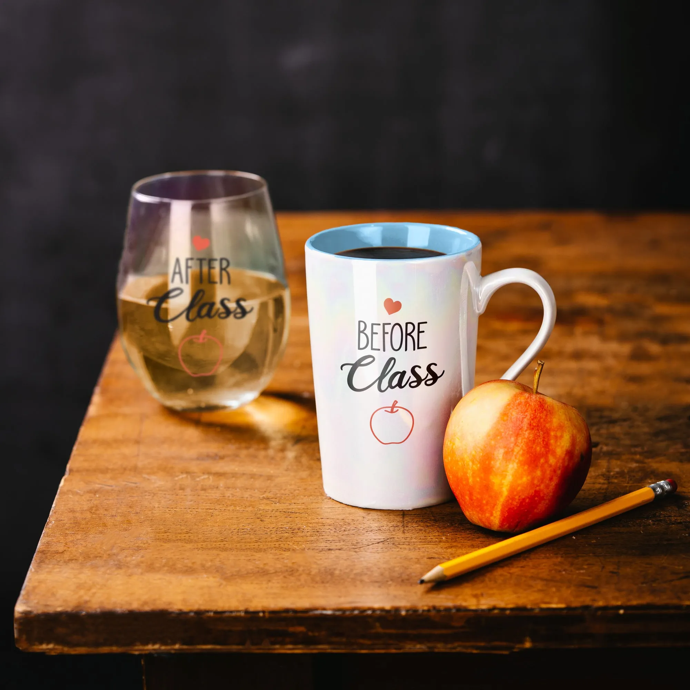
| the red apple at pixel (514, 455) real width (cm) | 7.0 |
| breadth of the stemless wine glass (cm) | 9.8 |
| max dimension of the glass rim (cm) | 7.9 |
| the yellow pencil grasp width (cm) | 0.7 |
